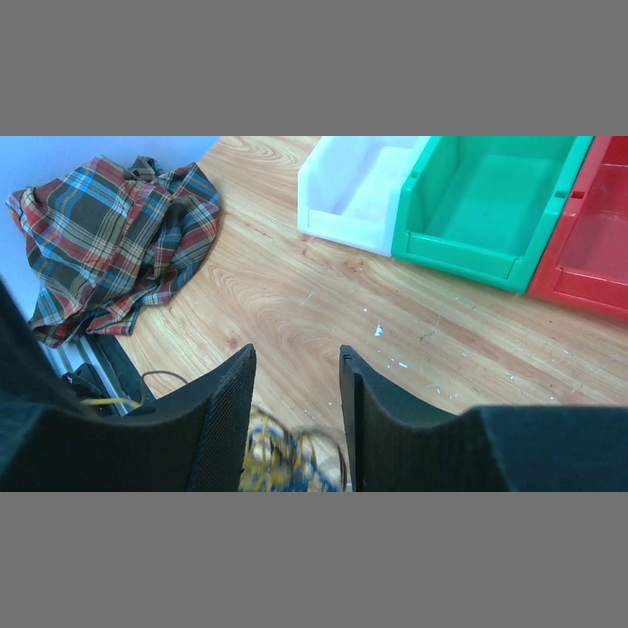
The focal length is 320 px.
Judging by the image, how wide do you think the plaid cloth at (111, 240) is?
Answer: Looks like 271 millimetres.
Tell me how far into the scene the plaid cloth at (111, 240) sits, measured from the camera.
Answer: The depth is 418 millimetres.
